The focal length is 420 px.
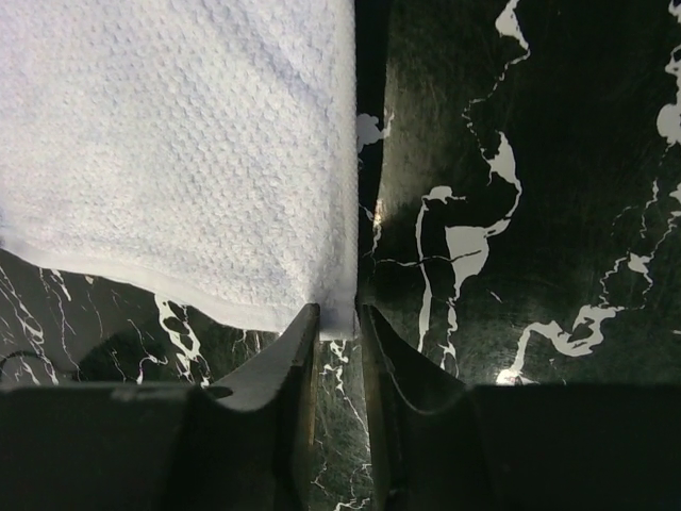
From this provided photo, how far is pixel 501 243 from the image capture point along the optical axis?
0.125 m

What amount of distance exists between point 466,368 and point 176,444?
137mm

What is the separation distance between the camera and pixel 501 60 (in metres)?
0.103

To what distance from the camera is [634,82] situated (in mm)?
94

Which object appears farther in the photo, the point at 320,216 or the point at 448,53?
the point at 320,216

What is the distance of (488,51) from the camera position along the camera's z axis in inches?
4.07

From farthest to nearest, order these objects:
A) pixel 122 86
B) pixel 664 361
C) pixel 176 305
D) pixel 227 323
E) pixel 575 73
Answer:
1. pixel 176 305
2. pixel 227 323
3. pixel 122 86
4. pixel 664 361
5. pixel 575 73

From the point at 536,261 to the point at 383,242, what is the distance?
1.89 inches

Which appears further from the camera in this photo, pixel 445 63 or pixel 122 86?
pixel 122 86

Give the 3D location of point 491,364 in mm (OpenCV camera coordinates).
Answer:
(52, 37, 147)

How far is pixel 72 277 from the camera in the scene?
0.240m

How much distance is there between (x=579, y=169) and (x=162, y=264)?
15.9cm

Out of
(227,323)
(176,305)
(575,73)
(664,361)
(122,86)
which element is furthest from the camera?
(176,305)

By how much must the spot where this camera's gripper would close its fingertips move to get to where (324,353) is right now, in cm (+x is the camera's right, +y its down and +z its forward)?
(-0.7, 2.1, 3.2)

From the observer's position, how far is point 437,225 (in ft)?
0.429

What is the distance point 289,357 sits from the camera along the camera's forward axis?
0.095 m

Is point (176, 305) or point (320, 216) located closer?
point (320, 216)

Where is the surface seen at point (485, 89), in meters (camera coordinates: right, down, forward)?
(0.037, -0.044, 0.108)

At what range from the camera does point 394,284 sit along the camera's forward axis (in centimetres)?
14.8

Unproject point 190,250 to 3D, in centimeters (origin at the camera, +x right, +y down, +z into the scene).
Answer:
(-6.2, -0.4, 16.8)

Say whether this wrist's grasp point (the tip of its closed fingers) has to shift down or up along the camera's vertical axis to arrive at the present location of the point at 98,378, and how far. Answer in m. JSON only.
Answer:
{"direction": "down", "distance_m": 0.064}

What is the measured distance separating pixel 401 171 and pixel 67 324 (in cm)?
25.6

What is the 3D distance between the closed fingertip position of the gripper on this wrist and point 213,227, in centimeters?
5.9

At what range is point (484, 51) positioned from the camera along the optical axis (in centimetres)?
10.4

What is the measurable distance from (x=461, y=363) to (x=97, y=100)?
0.168 metres

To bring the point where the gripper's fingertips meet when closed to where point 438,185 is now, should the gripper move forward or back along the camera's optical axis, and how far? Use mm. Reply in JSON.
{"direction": "back", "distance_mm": 24}

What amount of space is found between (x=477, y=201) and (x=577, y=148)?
0.029 m
